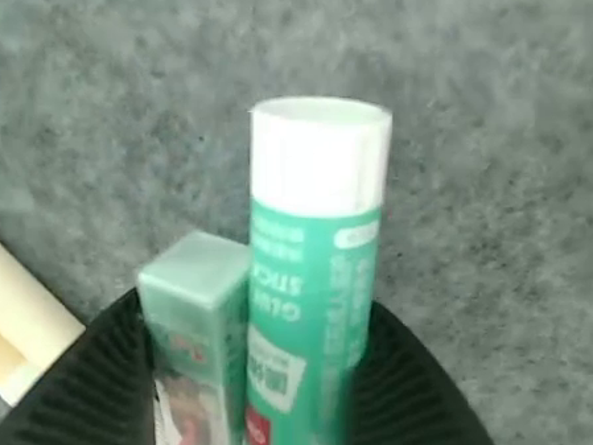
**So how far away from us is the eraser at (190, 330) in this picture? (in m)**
approximately 0.102 m

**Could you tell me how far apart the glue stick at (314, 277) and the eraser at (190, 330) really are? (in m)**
approximately 0.029 m

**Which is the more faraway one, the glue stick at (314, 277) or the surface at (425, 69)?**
the surface at (425, 69)

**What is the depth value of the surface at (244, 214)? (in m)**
approximately 0.128 m

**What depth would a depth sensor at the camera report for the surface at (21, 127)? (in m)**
approximately 0.116 m

